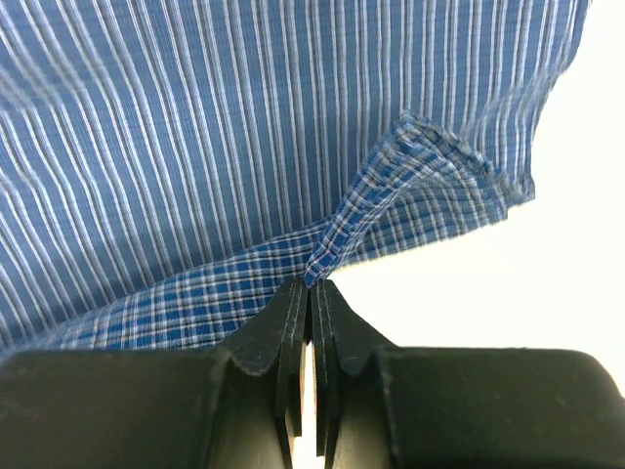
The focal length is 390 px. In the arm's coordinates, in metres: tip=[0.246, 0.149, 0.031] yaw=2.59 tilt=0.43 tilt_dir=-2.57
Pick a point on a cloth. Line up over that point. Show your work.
Cloth: at (189, 165)
Where the gripper would land: (296, 262)
Offset right in the picture ≈ -0.039 m
Offset up in the picture ≈ 0.039 m
Picture right, in the arm's axes = (cos(yaw), sin(yaw)) = (cos(2.59), sin(2.59)) = (-0.852, 0.524)
Picture up, in the arm's axes = (-sin(yaw), cos(yaw)) = (-0.524, -0.852)
Move = offset right × picture right + offset up × picture up = -0.039 × (-0.852, 0.524) + 0.039 × (-0.524, -0.852) = (0.013, -0.054) m
New position = tip + move = (0.246, 0.149) + (0.013, -0.054) = (0.259, 0.095) m
Distance to move = √(0.013² + (-0.054)²) = 0.056 m
Lined up to begin with (within 0.02 m)? 0.056 ≥ 0.02, so no
